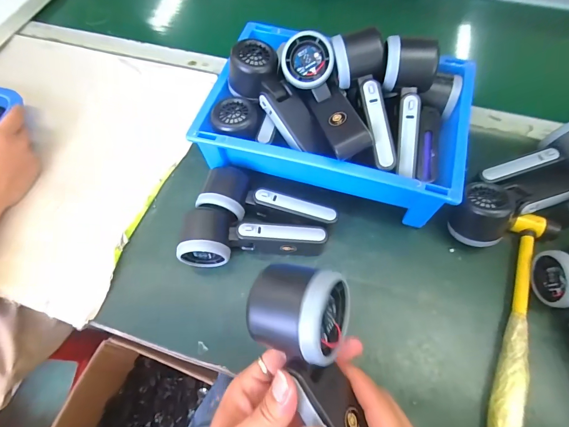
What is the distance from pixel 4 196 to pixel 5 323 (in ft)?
0.876

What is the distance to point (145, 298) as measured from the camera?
0.386 meters

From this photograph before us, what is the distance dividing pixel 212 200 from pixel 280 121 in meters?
0.121

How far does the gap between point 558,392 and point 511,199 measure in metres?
0.199

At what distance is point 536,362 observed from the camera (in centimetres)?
35.7

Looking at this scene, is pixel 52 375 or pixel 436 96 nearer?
pixel 436 96

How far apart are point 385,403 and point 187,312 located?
0.761ft

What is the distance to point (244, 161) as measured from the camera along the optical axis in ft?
1.389

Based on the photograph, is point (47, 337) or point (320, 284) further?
point (47, 337)

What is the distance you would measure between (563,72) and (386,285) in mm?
1626

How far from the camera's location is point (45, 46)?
0.569m

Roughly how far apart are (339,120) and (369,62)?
7.6 cm

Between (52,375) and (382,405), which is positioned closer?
(382,405)

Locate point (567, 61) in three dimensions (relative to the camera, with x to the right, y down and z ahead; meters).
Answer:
(1.168, -0.625, 1.373)

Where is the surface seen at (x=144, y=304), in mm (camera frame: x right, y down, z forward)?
(-160, 104, 383)

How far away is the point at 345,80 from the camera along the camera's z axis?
1.227 feet

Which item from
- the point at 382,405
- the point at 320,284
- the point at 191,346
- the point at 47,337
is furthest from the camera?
the point at 47,337

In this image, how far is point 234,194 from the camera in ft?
1.284

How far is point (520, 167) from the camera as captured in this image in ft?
1.287

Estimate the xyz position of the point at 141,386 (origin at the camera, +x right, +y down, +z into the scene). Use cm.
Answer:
(-38.4, 46.4, 89.4)

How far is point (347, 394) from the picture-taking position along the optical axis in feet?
0.797

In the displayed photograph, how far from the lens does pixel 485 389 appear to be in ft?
1.064

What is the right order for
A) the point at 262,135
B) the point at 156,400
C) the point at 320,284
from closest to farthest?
the point at 320,284
the point at 262,135
the point at 156,400
